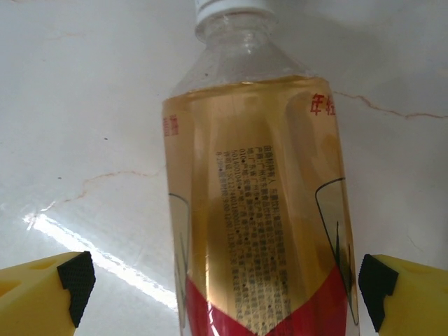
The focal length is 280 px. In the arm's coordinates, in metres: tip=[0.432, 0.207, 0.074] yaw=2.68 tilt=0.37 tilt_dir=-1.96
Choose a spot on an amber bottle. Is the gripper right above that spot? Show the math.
Amber bottle: pixel (259, 203)
Where the gripper would land: (226, 266)
Offset right in the image ≈ 0.009 m
Offset up in the image ≈ 0.025 m
Image right, in the arm's axes = (cos(yaw), sin(yaw)) = (cos(2.68), sin(2.68)) = (-0.895, 0.445)
Image up, in the arm's axes = (-sin(yaw), cos(yaw)) = (-0.445, -0.895)
Move = offset right × image right + offset up × image up = 0.009 × (-0.895, 0.445) + 0.025 × (-0.445, -0.895) = (-0.019, -0.018) m
New position = tip + move = (0.432, 0.207) + (-0.019, -0.018) = (0.413, 0.189) m
Distance to move = √((-0.019)² + (-0.018)²) = 0.026 m
Lined up (within 0.02 m)? 0.026 ≥ 0.02, so no
